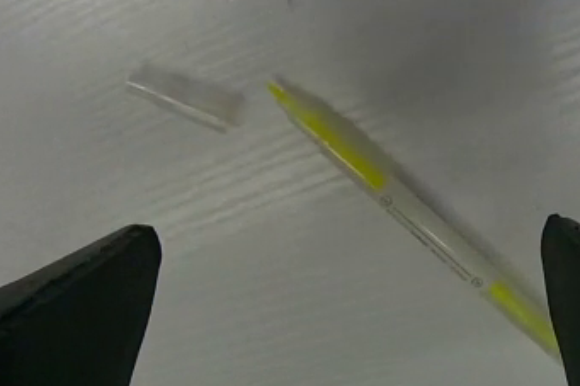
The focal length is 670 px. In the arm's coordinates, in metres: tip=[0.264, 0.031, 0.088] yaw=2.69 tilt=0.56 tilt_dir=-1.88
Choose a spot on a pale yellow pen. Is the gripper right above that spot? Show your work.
Pale yellow pen: at (341, 140)
Going straight down, the gripper lands at: (375, 144)
Error right in the image ≈ -0.011 m
Error up in the image ≈ 0.002 m
Image right, in the arm's axes = (cos(yaw), sin(yaw)) = (cos(2.69), sin(2.69)) = (-0.900, 0.436)
Image up, in the arm's axes = (-sin(yaw), cos(yaw)) = (-0.436, -0.900)
Move = error right × image right + error up × image up = -0.011 × (-0.900, 0.436) + 0.002 × (-0.436, -0.900) = (0.009, -0.007) m
New position = tip + move = (0.264, 0.031) + (0.009, -0.007) = (0.273, 0.024) m
Distance to move = √(0.009² + (-0.007)²) = 0.011 m
Lined up (within 0.02 m)? 0.011 < 0.02, so yes
